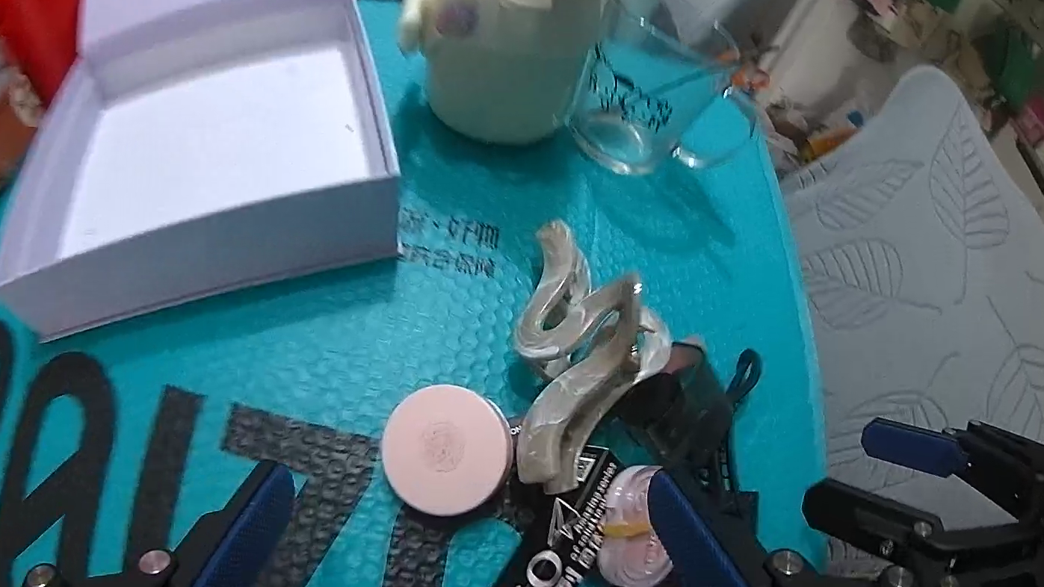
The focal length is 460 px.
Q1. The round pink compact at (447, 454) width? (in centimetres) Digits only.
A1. 5.1

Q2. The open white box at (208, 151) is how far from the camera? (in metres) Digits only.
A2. 0.244

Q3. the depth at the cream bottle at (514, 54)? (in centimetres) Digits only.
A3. 20.0

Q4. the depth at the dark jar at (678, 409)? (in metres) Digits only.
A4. 0.185

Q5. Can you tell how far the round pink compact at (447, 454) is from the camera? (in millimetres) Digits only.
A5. 168

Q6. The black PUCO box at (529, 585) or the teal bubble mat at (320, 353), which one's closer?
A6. black PUCO box

